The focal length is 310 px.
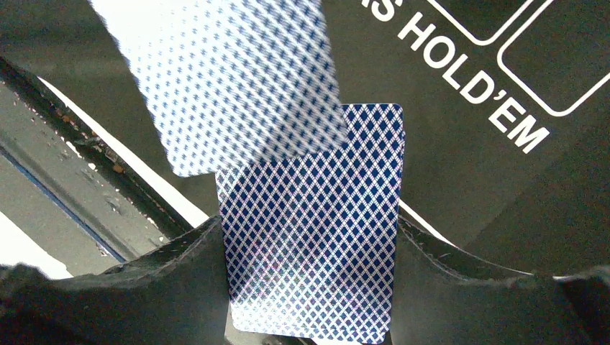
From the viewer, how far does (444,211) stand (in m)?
0.260

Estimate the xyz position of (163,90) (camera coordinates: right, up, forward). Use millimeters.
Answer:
(-47, 27, 100)

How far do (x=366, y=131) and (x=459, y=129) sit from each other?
0.579 feet

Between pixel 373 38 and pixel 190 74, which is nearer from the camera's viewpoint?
pixel 190 74

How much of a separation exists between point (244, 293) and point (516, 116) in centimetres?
23.3

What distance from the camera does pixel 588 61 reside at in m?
0.218

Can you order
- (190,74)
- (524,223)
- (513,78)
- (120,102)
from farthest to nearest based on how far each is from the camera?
1. (120,102)
2. (524,223)
3. (513,78)
4. (190,74)

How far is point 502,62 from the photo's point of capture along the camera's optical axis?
0.225 meters

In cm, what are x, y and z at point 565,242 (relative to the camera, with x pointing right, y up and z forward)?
(21.2, -5.7, 25.2)

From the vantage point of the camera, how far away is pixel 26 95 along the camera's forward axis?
0.959 feet

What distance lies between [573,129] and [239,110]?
25.8 cm

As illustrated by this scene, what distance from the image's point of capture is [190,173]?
0.110m

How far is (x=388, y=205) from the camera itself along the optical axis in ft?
0.343

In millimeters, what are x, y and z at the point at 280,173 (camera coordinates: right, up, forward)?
(-9, 0, 105)

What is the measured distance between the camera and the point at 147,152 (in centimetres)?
28.6

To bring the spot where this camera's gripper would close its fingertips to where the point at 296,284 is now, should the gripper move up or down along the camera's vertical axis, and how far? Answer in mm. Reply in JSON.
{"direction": "down", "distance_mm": 25}

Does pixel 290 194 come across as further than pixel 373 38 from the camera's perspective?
No

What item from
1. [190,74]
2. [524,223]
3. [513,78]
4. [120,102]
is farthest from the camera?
[120,102]

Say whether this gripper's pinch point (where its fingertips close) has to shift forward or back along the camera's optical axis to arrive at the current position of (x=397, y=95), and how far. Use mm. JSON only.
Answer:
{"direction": "forward", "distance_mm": 93}

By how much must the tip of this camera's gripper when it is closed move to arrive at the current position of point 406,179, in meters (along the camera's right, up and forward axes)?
(0.083, 0.013, 0.109)

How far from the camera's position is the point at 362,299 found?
0.117m

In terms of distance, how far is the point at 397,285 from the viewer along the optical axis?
0.105 metres

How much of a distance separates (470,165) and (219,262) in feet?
0.708

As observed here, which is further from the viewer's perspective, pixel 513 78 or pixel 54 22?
pixel 54 22

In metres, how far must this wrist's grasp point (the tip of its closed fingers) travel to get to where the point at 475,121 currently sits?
0.169

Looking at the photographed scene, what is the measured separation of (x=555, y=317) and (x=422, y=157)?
0.723 feet

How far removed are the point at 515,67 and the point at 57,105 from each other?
399 millimetres
